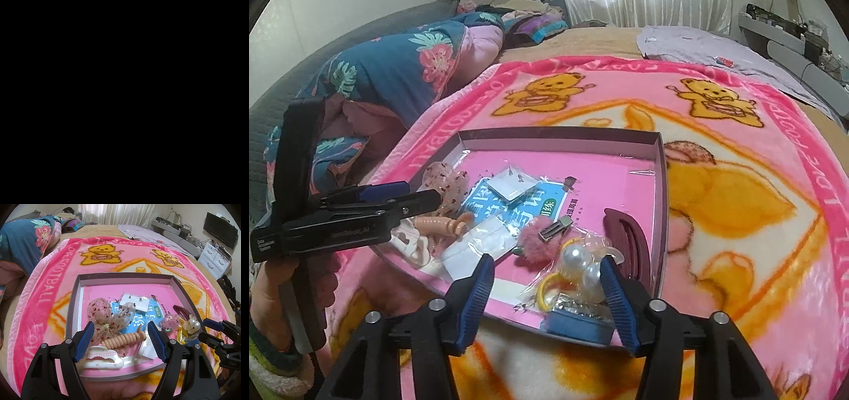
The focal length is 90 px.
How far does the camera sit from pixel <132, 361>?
5.5 inches
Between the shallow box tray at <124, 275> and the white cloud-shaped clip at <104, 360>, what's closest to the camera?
The white cloud-shaped clip
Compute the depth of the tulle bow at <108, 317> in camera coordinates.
6.3 inches
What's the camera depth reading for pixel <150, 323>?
4.3 inches
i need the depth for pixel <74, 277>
10.4 inches
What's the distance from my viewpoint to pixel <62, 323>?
6.7 inches
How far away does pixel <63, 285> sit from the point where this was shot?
9.4 inches
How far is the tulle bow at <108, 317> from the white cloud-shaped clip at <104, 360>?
3.0 inches
